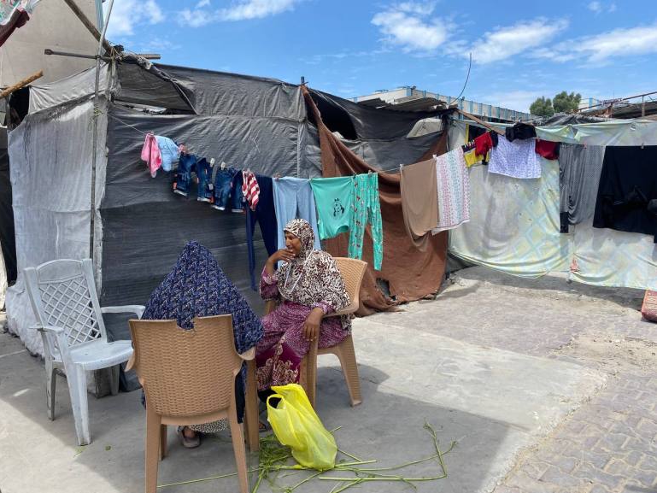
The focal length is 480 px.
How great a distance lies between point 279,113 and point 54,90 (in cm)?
214

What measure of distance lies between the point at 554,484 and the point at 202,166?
3.51 metres

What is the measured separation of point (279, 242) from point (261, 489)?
2.79 metres

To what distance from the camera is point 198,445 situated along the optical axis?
2.98 metres

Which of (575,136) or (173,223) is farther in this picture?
(575,136)

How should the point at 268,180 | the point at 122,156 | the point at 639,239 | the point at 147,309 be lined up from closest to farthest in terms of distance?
1. the point at 147,309
2. the point at 122,156
3. the point at 268,180
4. the point at 639,239

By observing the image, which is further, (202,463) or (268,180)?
(268,180)

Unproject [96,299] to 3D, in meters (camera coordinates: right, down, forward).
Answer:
(-1.79, 0.41, 3.73)

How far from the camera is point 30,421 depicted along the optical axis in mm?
3385

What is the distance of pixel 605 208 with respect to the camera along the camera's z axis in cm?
607

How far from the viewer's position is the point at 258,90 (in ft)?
16.3

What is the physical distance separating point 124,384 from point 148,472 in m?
1.65

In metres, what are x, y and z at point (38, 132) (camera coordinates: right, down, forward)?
(-2.77, -1.09, 4.60)

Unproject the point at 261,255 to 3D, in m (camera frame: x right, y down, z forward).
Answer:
(-0.71, 0.10, 5.11)

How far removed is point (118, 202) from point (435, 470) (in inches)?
120

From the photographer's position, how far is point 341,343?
345 centimetres

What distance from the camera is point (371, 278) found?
6.16 metres

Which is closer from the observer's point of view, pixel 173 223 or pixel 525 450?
pixel 525 450

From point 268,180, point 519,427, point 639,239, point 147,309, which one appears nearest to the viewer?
point 147,309

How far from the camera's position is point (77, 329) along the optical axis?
3.69 meters

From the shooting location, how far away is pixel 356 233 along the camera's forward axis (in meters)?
5.71

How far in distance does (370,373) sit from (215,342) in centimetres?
204

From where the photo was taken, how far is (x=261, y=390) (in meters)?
3.20
